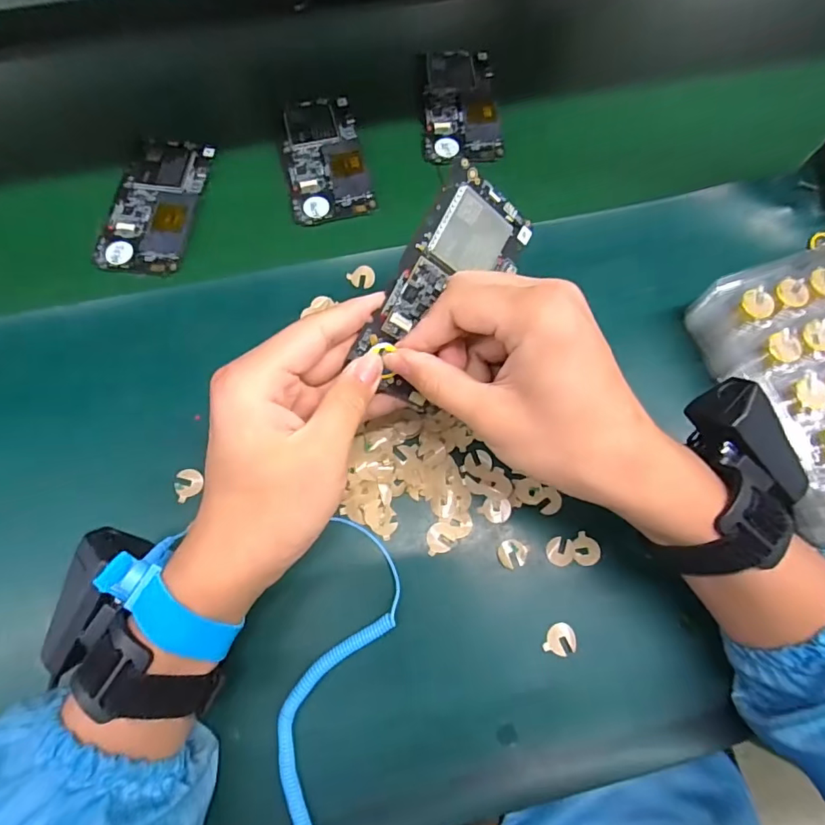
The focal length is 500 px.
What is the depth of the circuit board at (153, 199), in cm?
39.3
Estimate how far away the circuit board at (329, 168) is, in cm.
40.9
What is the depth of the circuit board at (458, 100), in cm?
43.1
